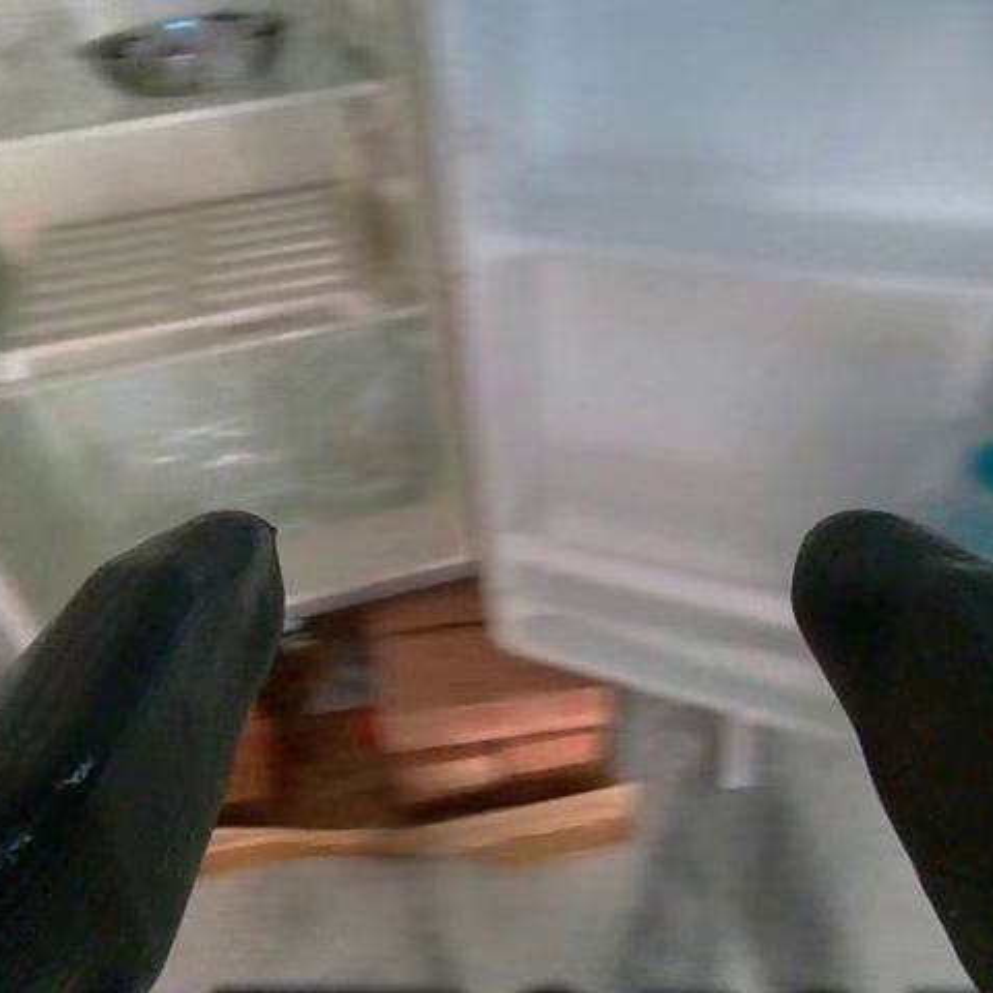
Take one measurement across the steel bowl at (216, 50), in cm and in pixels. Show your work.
True span: about 13.1 cm
Edges: (98, 68), (282, 41)
Span in the image = sqrt((282 - 98)^2 + (68 - 41)^2) = 186 px
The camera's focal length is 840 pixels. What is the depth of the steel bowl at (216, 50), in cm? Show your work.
Distance = focal length * true span / span in the image = 840 * 13.1 / 186 = 59.2 cm
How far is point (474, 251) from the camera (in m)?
0.451
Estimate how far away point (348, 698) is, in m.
0.968
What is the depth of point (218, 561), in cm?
8.2
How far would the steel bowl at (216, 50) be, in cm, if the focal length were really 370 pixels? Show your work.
Distance = focal length * true span / span in the image = 370 * 13.1 / 186 = 26.1 cm
